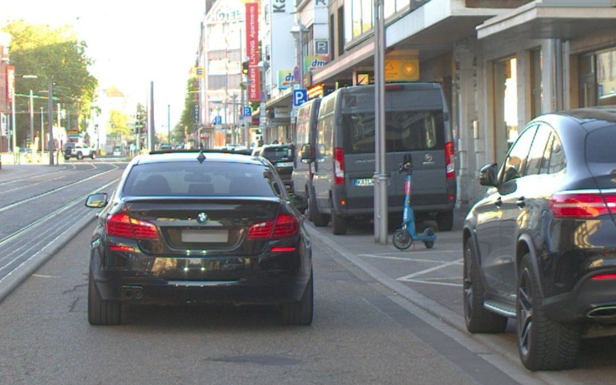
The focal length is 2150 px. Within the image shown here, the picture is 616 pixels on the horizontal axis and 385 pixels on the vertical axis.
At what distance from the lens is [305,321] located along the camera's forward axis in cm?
1753

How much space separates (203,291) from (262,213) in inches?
30.2

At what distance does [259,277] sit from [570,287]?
402 cm

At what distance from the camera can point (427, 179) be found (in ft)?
100

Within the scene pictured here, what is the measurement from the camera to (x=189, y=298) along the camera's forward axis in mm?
16854

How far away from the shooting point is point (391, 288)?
80.5 feet

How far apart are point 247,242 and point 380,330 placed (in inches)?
87.7

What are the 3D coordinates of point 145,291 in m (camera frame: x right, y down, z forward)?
(-1.27, 0.76, 16.76)

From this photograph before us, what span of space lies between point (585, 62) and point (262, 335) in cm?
1912

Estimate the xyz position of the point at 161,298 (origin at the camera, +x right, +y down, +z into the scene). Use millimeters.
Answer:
(-1147, 820, 16790)

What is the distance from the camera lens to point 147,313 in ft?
57.4

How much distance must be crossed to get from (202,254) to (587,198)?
4027mm

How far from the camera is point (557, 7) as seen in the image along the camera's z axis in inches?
1457

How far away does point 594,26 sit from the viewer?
102ft

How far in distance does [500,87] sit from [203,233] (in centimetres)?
2895

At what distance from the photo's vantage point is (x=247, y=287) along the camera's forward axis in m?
16.8

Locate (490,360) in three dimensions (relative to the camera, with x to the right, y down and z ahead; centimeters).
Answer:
(134, 122, 1585)

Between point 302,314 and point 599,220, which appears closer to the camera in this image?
point 599,220

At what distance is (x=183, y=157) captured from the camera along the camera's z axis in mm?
18626
